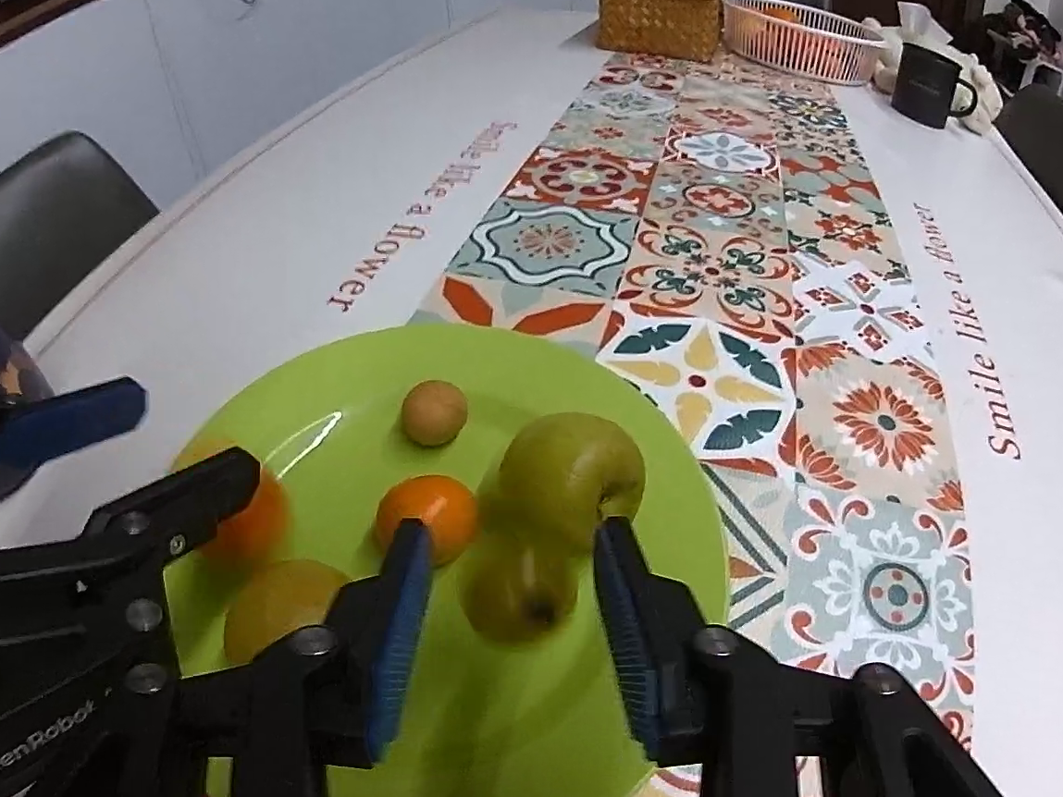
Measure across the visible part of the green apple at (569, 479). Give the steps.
Real size: about 4.4 cm
Edges: (524, 524), (621, 429)
Apparent size = sqrt((621 - 524)^2 + (524 - 429)^2) = 136 px
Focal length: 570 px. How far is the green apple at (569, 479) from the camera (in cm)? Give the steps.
Depth = focal length * real size / apparent size = 570 * 4.4 / 136 = 18.4 cm
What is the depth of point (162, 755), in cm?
4.9
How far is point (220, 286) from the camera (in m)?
0.34
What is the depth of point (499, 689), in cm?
16.8
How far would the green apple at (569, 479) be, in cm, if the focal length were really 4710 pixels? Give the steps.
Depth = focal length * real size / apparent size = 4710 * 4.4 / 136 = 152.4 cm
